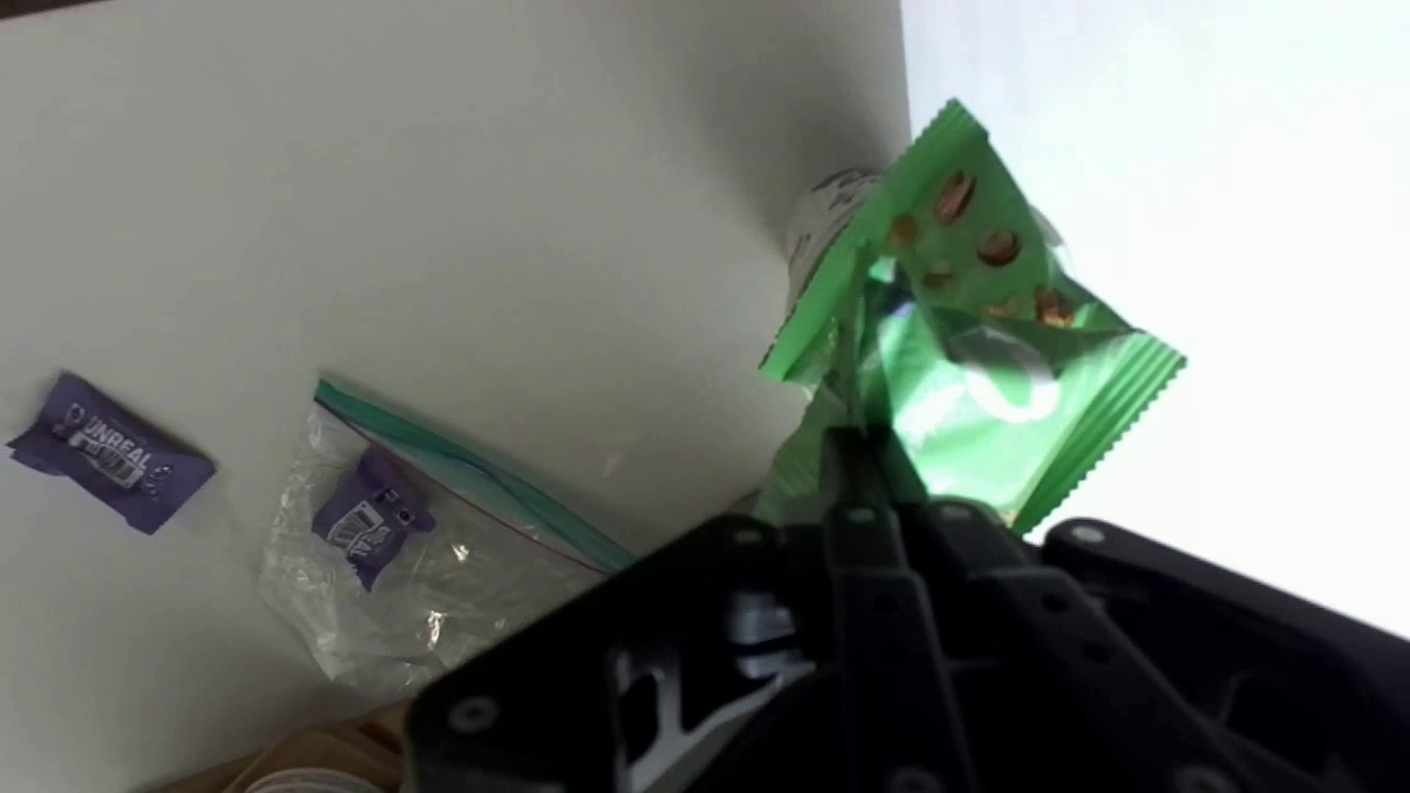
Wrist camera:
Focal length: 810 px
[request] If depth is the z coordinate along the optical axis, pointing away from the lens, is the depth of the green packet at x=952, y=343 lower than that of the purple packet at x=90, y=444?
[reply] yes
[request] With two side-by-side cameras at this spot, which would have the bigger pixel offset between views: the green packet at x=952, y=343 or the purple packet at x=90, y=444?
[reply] the green packet
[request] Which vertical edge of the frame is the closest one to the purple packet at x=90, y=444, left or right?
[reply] left
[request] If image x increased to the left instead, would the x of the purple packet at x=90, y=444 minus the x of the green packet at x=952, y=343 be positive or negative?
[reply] positive
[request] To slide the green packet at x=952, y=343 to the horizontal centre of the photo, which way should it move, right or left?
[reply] left
